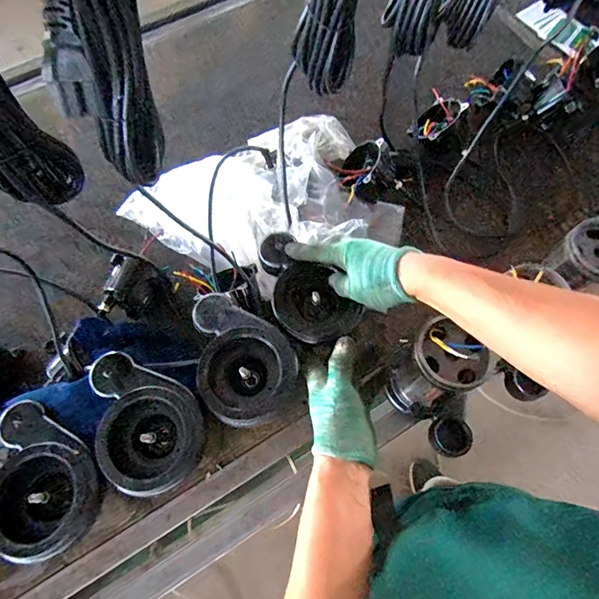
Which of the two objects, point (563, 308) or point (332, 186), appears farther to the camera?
point (332, 186)

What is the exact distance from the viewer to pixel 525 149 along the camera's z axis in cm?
79.3

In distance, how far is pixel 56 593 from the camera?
55.9 cm

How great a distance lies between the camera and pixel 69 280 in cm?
72.9

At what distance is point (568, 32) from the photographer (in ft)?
3.010

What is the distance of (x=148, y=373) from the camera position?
0.482 m

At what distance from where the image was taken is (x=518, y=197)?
77.7cm

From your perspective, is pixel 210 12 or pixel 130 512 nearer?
pixel 130 512

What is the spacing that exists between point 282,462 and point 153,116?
0.494 m

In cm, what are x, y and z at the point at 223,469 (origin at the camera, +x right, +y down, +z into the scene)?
(-11.2, 25.3, 60.5)

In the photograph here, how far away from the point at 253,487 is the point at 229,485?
0.036 m

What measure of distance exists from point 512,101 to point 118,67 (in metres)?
0.766

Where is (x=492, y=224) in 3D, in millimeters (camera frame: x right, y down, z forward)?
(364, -142, 767)

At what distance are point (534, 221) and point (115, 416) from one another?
0.768 m

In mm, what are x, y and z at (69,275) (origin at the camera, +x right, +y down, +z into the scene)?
(-414, -43, 732)

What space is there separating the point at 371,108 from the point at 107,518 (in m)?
0.860

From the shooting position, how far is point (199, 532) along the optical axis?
592mm

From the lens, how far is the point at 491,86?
2.636ft

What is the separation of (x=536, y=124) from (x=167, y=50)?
0.738 metres

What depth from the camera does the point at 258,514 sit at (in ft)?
1.932

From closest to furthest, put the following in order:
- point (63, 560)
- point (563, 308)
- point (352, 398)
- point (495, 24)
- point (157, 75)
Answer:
point (563, 308) → point (352, 398) → point (63, 560) → point (157, 75) → point (495, 24)

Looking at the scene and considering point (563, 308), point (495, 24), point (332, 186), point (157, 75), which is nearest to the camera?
point (563, 308)

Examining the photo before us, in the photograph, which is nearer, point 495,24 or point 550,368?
point 550,368
